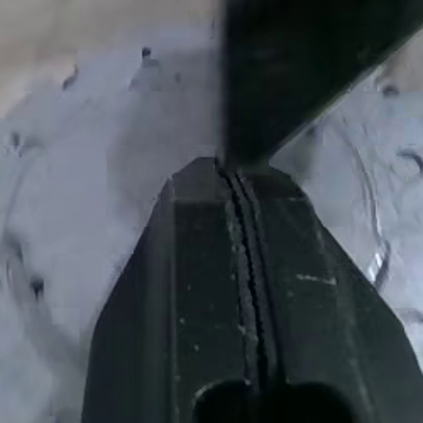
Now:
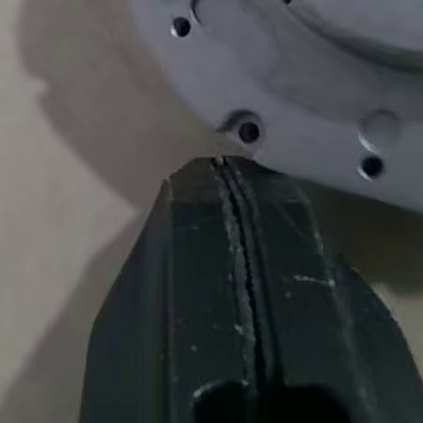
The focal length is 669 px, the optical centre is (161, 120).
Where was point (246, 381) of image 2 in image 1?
on the gripper
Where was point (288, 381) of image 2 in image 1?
on the gripper
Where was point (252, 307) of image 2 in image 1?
on the gripper
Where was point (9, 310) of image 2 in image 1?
out of view
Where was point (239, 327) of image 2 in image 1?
on the gripper
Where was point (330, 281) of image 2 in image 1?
on the gripper
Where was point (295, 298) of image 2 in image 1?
on the gripper
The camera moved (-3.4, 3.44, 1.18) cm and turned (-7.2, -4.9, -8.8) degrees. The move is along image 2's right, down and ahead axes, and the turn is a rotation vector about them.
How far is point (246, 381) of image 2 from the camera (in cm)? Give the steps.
Match in image 1: it moves with the camera, so can't triangulate
Estimated depth ≈ 5.8 cm
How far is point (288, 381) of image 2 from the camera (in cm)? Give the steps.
Match in image 1: it moves with the camera, so can't triangulate
Estimated depth ≈ 5.8 cm
